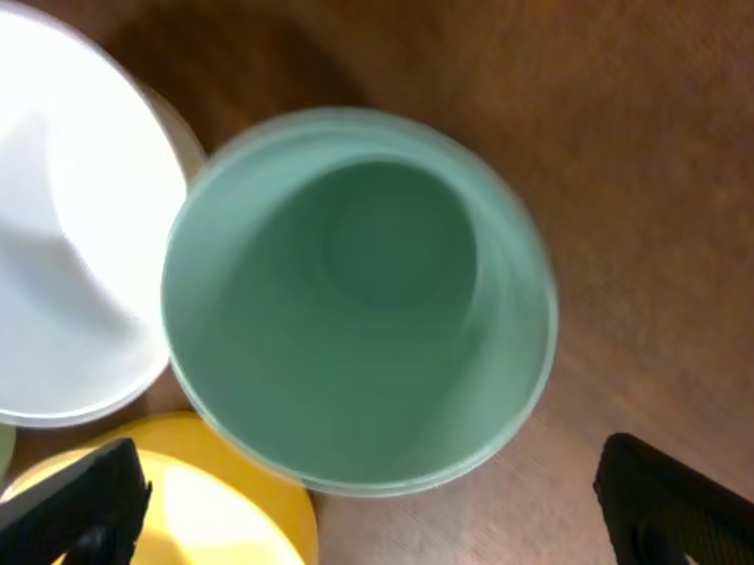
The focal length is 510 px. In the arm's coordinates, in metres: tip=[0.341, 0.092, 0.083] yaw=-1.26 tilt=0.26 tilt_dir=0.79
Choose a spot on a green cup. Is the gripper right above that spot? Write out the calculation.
Green cup: pixel (360, 292)
Going straight down, the gripper lands at: (393, 375)
Gap right in the picture ≈ -0.016 m
Gap up in the picture ≈ 0.012 m
Picture right, in the arm's axes = (cos(yaw), sin(yaw)) = (cos(-1.26), sin(-1.26)) = (0.306, -0.952)
Picture up, in the arm's axes = (-sin(yaw), cos(yaw)) = (0.952, 0.306)
Move = gap right × picture right + gap up × picture up = -0.016 × (0.306, -0.952) + 0.012 × (0.952, 0.306) = (0.007, 0.019) m
Goal = tip + move = (0.341, 0.092) + (0.007, 0.019) = (0.348, 0.111) m
Distance to move = √(0.007² + 0.019²) = 0.02025 m
Lined up (within 0.02 m)? 0.02025 ≥ 0.02, so no
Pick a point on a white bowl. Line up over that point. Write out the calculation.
White bowl: pixel (32, 187)
Going straight down, the gripper lands at: (393, 375)
Gap right in the picture ≈ -0.142 m
Gap up in the picture ≈ 0.047 m
Picture right, in the arm's axes = (cos(yaw), sin(yaw)) = (cos(-1.26), sin(-1.26)) = (0.306, -0.952)
Picture up, in the arm's axes = (-sin(yaw), cos(yaw)) = (0.952, 0.306)
Move = gap right × picture right + gap up × picture up = -0.142 × (0.306, -0.952) + 0.047 × (0.952, 0.306) = (0.001, 0.150) m
Goal = tip + move = (0.341, 0.092) + (0.001, 0.150) = (0.342, 0.242) m
Distance to move = √(0.001² + 0.150²) = 0.150 m
Already lined up (within 0.02 m)? 0.150 ≥ 0.02, so no
